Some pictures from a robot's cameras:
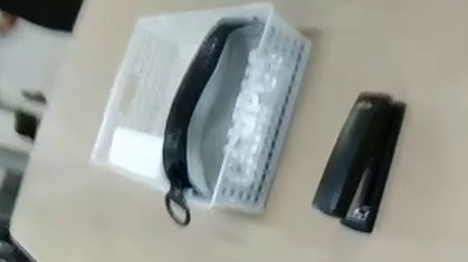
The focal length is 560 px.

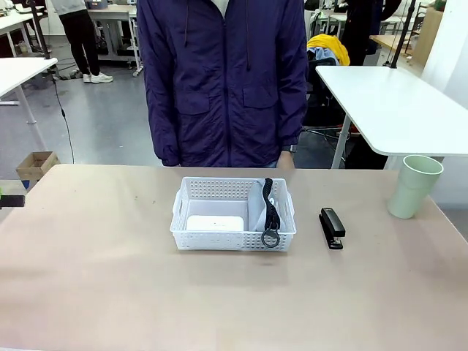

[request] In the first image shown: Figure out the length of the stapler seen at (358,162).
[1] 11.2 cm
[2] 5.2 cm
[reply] 1
